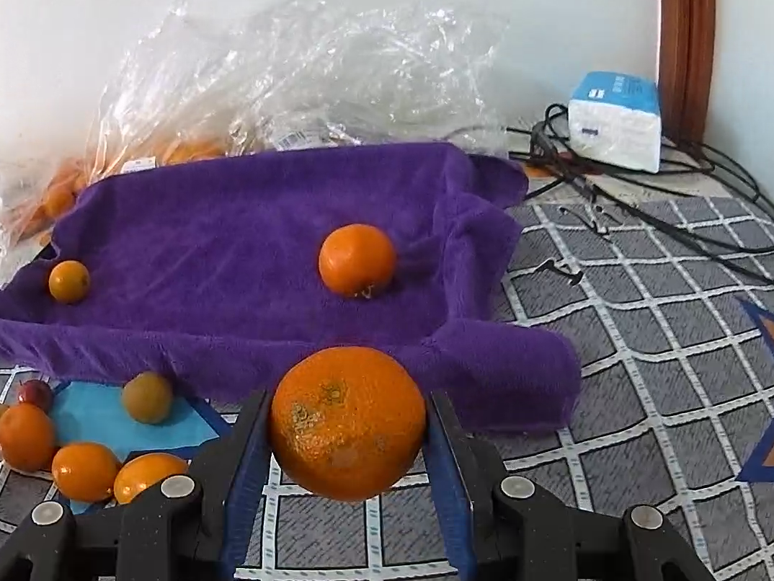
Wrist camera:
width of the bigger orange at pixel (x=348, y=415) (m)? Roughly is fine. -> 0.04 meters
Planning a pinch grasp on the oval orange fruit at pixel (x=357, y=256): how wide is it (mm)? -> 42 millimeters
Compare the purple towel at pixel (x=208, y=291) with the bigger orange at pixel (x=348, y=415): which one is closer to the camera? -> the bigger orange
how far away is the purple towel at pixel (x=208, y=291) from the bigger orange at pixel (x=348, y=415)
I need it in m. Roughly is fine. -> 0.20 meters
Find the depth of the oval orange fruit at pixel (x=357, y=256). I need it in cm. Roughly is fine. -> 23 centimeters
